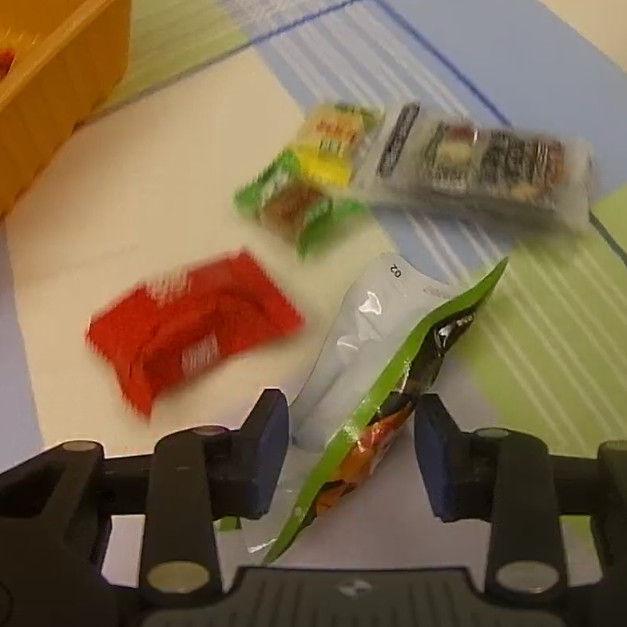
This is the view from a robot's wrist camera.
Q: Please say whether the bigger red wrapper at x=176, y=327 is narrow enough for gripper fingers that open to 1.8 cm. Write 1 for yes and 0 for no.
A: 0
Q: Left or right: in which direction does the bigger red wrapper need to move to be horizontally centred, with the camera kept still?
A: right
